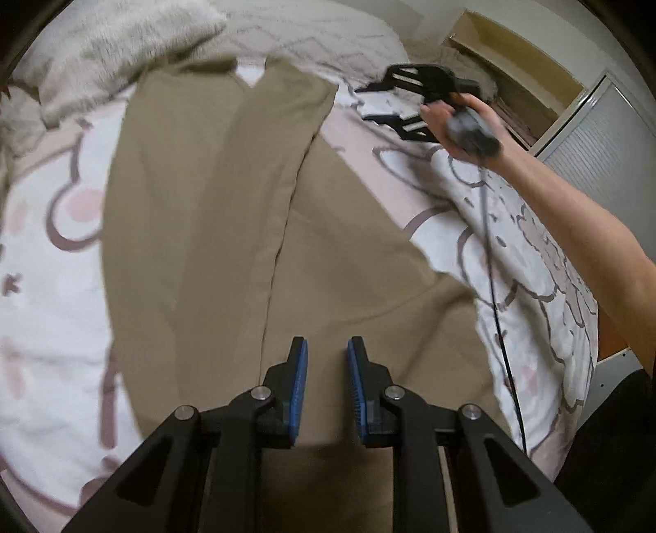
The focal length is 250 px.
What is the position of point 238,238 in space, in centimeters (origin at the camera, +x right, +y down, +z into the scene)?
(-5.9, -2.6, 15.9)

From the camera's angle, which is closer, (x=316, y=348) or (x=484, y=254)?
(x=316, y=348)

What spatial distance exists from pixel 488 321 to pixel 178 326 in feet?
0.92

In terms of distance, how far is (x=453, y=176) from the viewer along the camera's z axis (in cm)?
37.7

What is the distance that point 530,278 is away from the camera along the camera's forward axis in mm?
319

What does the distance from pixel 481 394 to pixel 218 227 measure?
9.17 inches

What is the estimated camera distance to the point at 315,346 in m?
0.14

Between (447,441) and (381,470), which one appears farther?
(381,470)

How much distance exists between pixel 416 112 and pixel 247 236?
0.60 m

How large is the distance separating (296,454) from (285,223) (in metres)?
0.15

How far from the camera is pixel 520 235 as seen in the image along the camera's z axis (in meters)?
0.39

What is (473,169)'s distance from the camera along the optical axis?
452 millimetres

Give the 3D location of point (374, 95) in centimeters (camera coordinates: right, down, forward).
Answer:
(11.1, -41.8, 45.9)

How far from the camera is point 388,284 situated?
17.3 cm

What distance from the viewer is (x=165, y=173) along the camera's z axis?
17.1 cm

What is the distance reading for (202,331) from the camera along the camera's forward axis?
0.418ft

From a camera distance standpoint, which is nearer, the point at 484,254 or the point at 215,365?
the point at 215,365

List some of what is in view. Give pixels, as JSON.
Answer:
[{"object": "pink-and-white patterned bedspread", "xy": [49, 287]}, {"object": "wooden shelf", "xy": [512, 57]}, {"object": "grey cabinet", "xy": [603, 151]}, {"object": "black cable", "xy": [489, 261]}, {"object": "fluffy white blanket", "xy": [122, 44]}]
